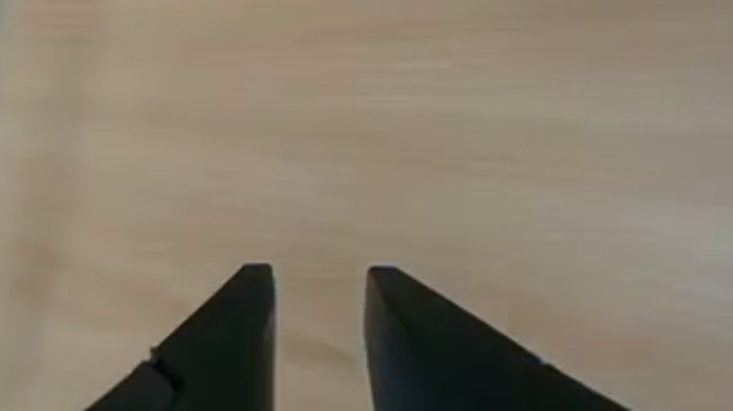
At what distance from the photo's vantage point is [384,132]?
10.35 inches

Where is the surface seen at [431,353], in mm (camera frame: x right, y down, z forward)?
(6, 15, 79)

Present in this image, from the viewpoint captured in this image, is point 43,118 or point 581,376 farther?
point 43,118

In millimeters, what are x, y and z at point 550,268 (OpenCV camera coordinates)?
(56, 19, 249)

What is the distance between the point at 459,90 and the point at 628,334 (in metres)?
0.092

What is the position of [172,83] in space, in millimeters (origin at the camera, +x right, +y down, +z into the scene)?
(-73, -46, 277)

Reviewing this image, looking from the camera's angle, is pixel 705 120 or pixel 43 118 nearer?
pixel 705 120

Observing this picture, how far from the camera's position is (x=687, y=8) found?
254mm

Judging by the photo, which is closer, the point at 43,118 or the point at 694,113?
the point at 694,113

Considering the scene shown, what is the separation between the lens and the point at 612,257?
9.74 inches

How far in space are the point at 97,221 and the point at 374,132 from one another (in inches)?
4.26

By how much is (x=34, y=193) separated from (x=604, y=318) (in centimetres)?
20.6

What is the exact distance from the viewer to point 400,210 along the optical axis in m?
0.259

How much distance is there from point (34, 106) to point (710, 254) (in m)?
0.241

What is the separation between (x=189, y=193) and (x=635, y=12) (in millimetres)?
161

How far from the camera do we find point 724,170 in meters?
0.246

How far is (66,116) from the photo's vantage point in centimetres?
28.2

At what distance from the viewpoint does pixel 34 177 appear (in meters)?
0.280

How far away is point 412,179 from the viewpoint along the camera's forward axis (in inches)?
10.20

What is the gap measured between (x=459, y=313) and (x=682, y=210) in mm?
175

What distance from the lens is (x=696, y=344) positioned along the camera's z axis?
0.241 m
